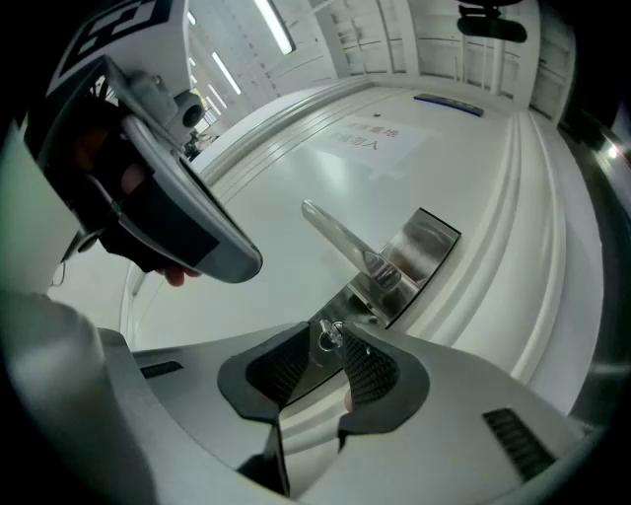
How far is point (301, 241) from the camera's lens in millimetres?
241

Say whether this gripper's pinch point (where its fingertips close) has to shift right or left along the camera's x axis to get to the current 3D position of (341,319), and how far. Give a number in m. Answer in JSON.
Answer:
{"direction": "right", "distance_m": 0.034}

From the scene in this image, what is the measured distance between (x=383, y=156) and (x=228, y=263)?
0.341 metres

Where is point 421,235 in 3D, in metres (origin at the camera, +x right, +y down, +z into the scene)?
(0.136, -0.021, 0.173)

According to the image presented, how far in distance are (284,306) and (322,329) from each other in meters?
0.068

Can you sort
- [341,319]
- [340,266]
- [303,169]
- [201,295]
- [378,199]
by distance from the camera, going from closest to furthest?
1. [341,319]
2. [340,266]
3. [378,199]
4. [201,295]
5. [303,169]

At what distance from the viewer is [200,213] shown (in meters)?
0.057

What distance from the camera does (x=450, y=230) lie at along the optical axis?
0.528 feet

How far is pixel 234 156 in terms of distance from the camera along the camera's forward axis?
523mm

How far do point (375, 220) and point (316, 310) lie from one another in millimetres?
152

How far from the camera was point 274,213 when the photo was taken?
29.5 centimetres

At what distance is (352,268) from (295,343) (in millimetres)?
129

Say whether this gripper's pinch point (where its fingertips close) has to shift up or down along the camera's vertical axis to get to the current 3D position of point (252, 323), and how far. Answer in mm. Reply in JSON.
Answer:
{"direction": "down", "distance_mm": 56}

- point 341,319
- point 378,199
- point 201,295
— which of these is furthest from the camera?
point 201,295

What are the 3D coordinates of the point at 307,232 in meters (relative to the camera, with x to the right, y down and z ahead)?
(-0.018, -0.031, 0.246)

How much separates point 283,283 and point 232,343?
0.156 m

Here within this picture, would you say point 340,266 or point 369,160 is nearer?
point 340,266

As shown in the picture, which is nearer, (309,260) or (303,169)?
(309,260)

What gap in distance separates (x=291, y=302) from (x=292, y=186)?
0.811ft

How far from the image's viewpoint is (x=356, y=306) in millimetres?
160

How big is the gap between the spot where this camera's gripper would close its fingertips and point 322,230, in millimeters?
92

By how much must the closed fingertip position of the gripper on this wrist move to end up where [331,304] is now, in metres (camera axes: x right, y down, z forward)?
(0.023, 0.010, 0.064)

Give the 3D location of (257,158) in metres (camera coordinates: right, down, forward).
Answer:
(-0.220, -0.341, 0.474)

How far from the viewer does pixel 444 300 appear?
0.117 m

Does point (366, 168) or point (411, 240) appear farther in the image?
point (366, 168)

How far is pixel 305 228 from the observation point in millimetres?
251

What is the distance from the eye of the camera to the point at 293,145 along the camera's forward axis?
423 millimetres
